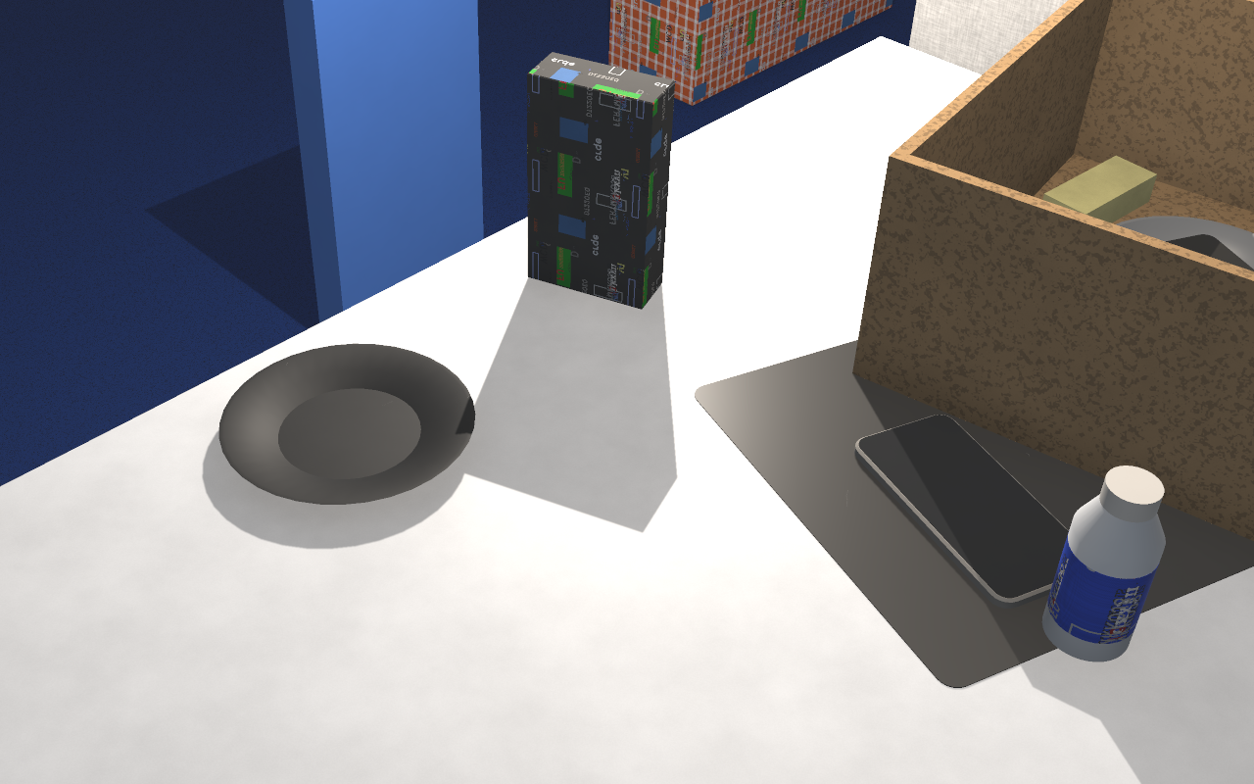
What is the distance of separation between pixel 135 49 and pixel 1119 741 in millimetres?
2764

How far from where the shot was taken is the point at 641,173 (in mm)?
1000

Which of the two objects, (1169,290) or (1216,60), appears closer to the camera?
(1169,290)

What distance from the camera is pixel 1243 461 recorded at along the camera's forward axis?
87.6 centimetres

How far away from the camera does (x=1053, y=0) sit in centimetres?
139.1

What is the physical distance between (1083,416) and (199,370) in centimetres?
159.9

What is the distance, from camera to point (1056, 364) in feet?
3.01

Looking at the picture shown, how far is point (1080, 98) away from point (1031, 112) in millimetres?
132

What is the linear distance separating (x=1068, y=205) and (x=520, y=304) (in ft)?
1.43

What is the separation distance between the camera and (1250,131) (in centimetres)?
117.1

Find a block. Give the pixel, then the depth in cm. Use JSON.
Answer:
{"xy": [1106, 190], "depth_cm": 117.0}

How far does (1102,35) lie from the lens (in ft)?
3.93

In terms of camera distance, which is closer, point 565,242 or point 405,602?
point 405,602

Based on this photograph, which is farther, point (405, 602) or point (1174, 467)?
point (1174, 467)

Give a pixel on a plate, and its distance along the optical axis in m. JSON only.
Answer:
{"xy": [347, 423], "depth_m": 0.948}

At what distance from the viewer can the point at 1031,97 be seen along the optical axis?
1.09 meters

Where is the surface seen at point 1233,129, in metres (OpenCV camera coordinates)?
(0.485, -0.209, 1.178)

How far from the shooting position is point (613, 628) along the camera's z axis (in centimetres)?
82.4

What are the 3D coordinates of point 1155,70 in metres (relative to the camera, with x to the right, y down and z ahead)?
(0.427, -0.260, 1.190)
